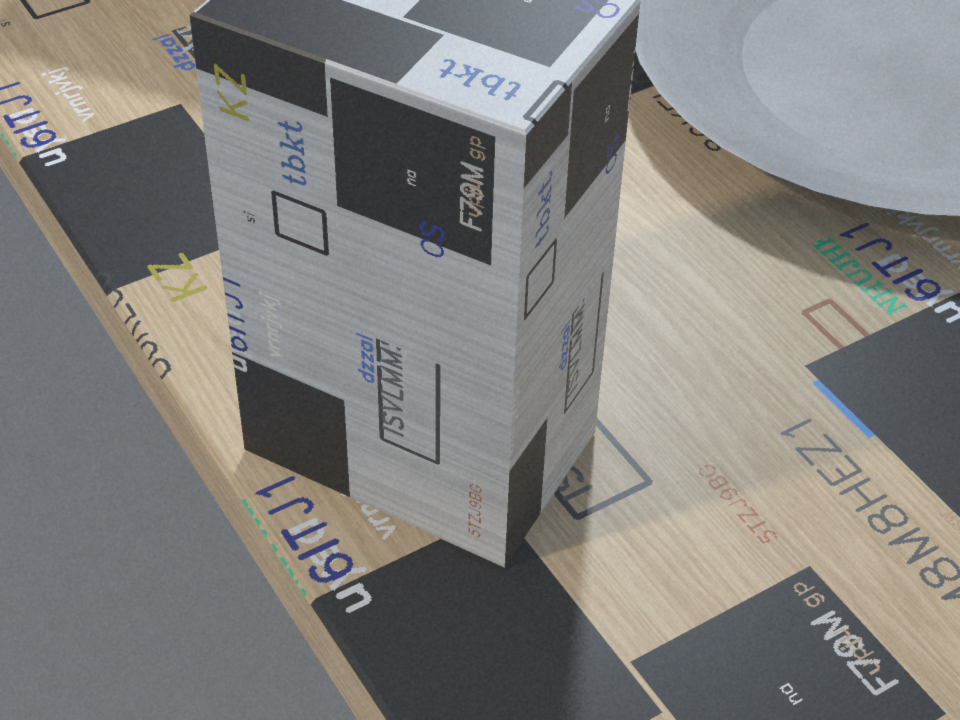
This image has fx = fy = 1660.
(1) How far does the camera sit from the box at (419,242) in centimetres? Tell me briefly.
Solution: About 43.0 centimeters.
(2) Can you tell how far the spot at pixel (572,377) is from the camera in centimetres? Tell me briefly.
Solution: Estimated at 49.8 centimeters.
(3) Does the camera see the spot at pixel (897,86) at a greater distance than the spot at pixel (524,641)? True or false?
Solution: true
(4) hey which is further back, the spot at pixel (735,86) or the spot at pixel (264,669)
Tell me briefly.
Solution: The farther one is the spot at pixel (264,669).
